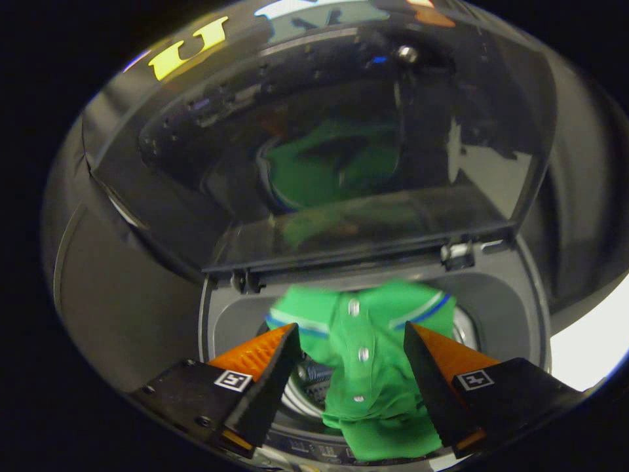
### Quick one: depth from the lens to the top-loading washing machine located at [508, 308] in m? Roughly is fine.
Approx. 0.13 m

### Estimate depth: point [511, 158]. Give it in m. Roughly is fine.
Approx. 0.09 m

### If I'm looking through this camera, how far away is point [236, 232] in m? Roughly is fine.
Approx. 0.20 m

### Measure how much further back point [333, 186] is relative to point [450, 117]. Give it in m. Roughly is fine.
Approx. 0.06 m

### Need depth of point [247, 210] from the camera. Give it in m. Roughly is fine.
Approx. 0.17 m

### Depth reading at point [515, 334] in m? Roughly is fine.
Approx. 0.11 m

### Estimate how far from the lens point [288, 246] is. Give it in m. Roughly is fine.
Approx. 0.22 m

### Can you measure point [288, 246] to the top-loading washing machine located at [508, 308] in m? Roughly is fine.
Approx. 0.24 m

